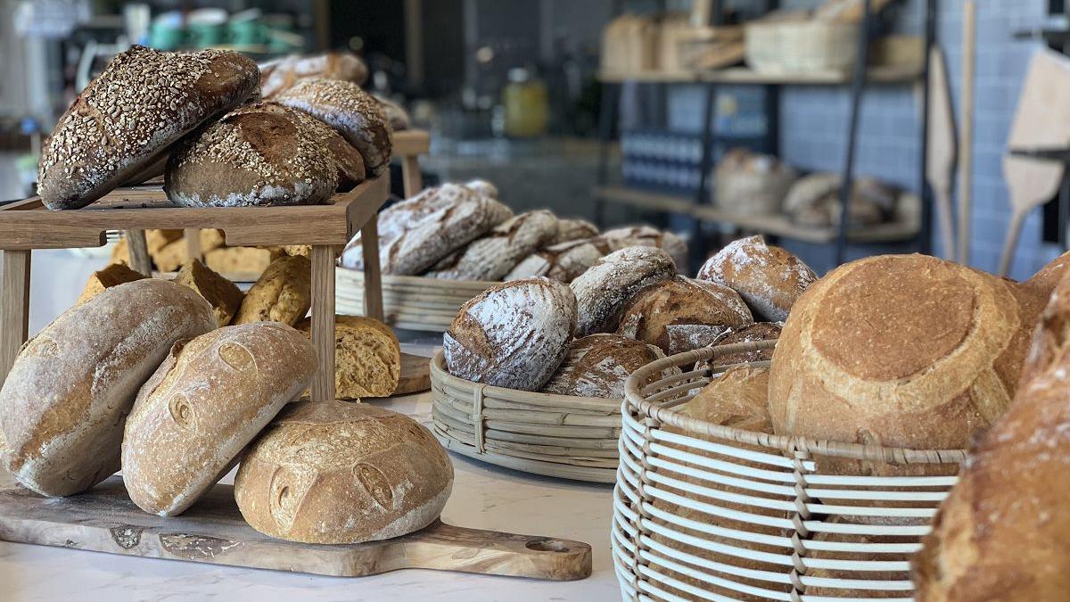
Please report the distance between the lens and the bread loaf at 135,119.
Relative to the camera, the bread loaf at 135,119 sits at a depth of 1.76 m.
